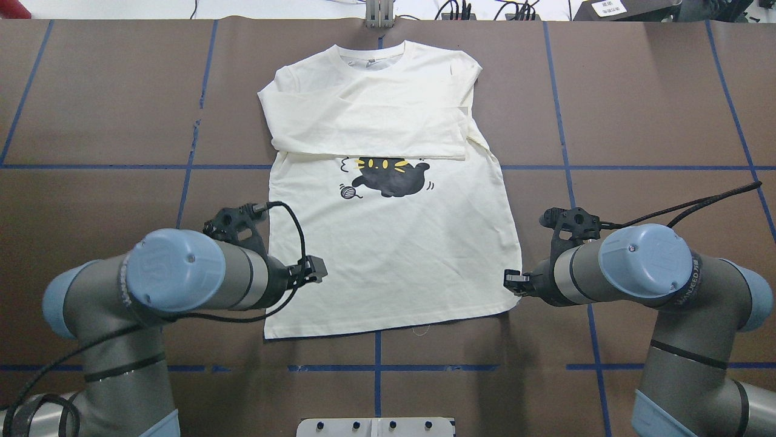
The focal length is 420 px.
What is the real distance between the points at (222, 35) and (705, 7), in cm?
126.8
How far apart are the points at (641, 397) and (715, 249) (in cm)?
53.2
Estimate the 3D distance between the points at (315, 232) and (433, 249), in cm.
23.6
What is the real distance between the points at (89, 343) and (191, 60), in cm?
77.1
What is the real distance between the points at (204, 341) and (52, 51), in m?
0.794
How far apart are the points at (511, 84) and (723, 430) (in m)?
0.755
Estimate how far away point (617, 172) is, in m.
0.899
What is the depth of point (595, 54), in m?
1.016
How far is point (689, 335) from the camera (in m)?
0.461
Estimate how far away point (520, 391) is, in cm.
74.7
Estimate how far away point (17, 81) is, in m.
0.968
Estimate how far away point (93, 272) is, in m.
0.428
